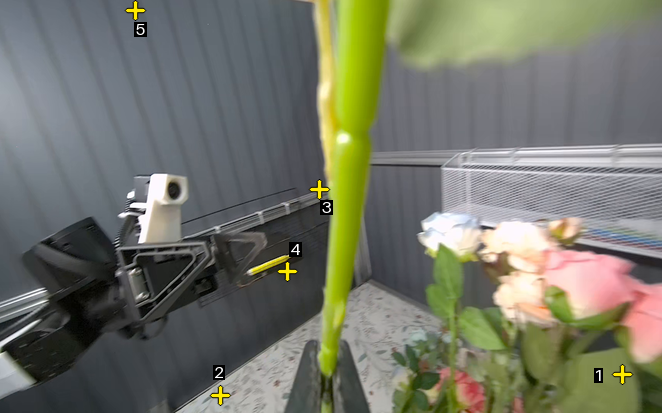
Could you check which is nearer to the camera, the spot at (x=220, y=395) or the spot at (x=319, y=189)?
spot at (x=220, y=395)
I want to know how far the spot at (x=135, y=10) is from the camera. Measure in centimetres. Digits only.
57.7
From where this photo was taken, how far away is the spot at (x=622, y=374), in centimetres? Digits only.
18.8
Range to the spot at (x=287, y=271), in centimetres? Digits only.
89.7
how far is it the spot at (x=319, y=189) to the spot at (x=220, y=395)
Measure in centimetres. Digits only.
63.7
